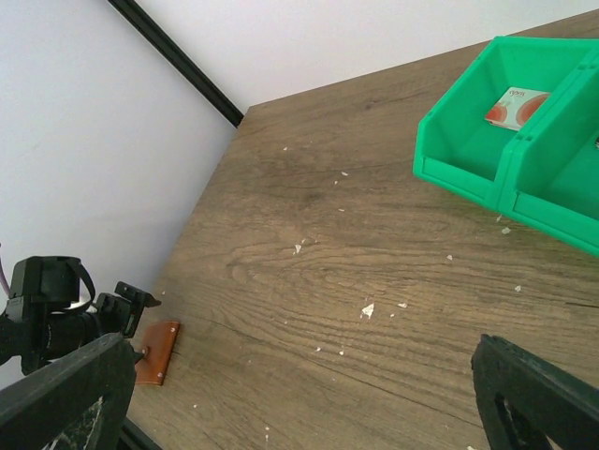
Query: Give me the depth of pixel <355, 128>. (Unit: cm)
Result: 62.7 cm
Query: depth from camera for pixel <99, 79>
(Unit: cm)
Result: 72.4 cm
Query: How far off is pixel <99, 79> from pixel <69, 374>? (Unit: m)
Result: 0.810 m
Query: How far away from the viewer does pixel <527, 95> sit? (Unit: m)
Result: 0.444 m
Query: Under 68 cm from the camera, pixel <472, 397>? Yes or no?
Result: yes
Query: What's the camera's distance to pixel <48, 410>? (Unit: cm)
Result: 6.4 cm
